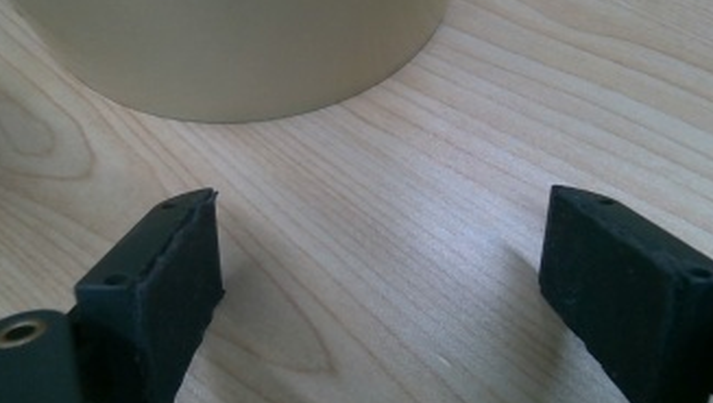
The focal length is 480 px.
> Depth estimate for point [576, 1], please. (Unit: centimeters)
15.0 cm.
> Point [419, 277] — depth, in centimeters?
10.6 cm.
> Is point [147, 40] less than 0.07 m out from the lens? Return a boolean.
False
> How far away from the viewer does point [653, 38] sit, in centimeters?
14.3 cm.
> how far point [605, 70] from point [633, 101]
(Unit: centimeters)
1.2 cm.
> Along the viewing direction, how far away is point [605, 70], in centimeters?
13.6 cm.
